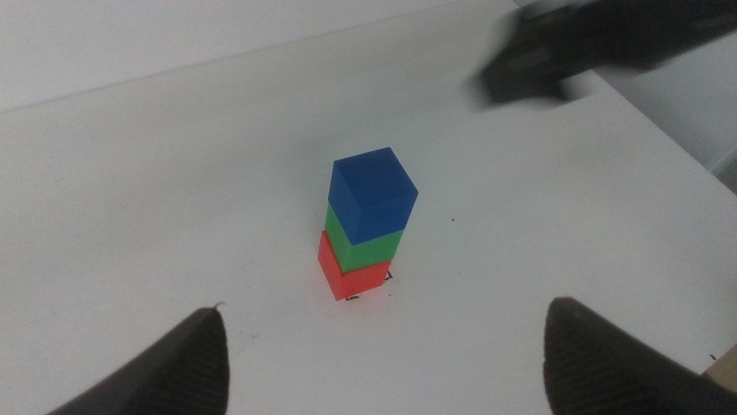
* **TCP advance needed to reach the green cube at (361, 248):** 11.1 inches
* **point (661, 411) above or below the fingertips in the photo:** below
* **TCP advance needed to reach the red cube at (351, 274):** 11.9 inches
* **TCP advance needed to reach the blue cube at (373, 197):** 10.2 inches
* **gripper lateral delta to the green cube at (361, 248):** left by 0.4 inches
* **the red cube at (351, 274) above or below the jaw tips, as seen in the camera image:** above
